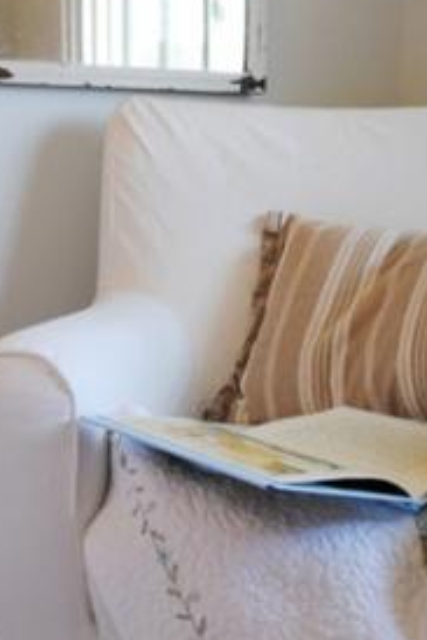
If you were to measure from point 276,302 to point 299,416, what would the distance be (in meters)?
0.20

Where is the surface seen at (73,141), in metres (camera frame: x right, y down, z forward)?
(-0.25, -0.32, 1.61)

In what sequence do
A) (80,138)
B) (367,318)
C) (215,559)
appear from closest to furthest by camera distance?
(215,559) → (367,318) → (80,138)

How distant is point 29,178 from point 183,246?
0.35m

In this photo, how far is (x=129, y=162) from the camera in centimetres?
144

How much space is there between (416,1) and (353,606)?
140cm

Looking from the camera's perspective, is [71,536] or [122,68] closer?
[71,536]

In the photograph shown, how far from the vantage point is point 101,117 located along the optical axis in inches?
64.0

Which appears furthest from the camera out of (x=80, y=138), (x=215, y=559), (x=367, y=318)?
(x=80, y=138)

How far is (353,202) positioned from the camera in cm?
149

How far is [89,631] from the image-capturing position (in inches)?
35.7

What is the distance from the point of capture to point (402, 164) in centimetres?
151

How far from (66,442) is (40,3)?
93 cm

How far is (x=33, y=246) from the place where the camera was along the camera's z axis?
1605 mm

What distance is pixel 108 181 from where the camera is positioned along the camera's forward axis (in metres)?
1.46

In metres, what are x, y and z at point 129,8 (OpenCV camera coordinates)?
(-0.15, -0.55, 1.61)

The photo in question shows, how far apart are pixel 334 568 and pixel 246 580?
0.07 metres

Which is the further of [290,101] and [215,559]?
[290,101]

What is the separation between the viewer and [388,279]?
4.15ft

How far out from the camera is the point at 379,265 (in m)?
1.29

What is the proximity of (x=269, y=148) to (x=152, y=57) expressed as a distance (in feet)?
1.07

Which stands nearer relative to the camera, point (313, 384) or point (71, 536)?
point (71, 536)

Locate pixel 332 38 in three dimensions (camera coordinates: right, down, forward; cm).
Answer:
(24, -56, 183)
